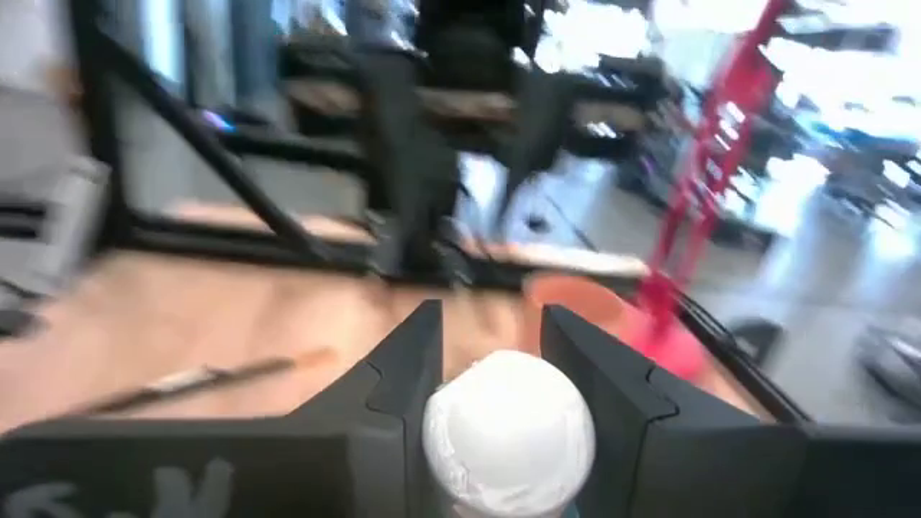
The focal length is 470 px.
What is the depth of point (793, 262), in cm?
377.5
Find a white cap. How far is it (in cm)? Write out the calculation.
Location: (507, 433)
Edges: (422, 433), (593, 433)
Apparent span = 593 - 422 = 171 px
True span ≈ 2.7 cm
Depth = focal length × true span / apparent span = 470 × 2.7 / 171 = 7.4 cm
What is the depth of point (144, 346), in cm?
40.7
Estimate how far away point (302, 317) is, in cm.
48.9
